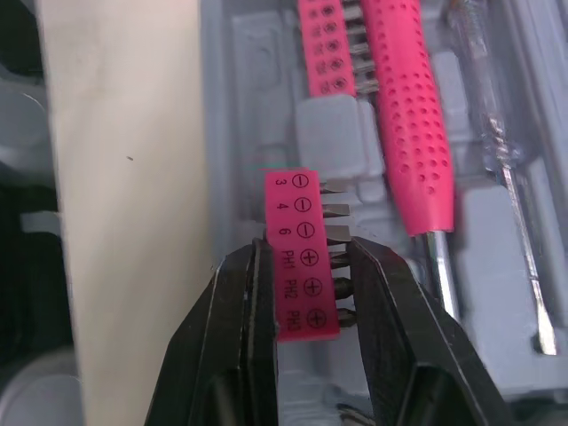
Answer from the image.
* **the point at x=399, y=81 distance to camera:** 12.2 cm
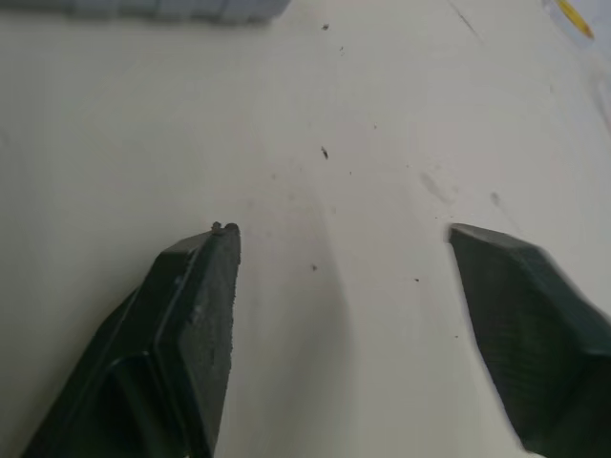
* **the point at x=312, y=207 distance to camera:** 14.3 cm
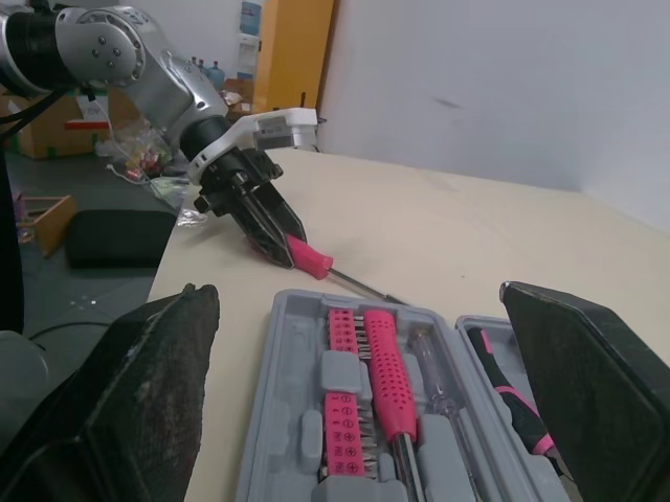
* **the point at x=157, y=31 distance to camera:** 32.0 cm
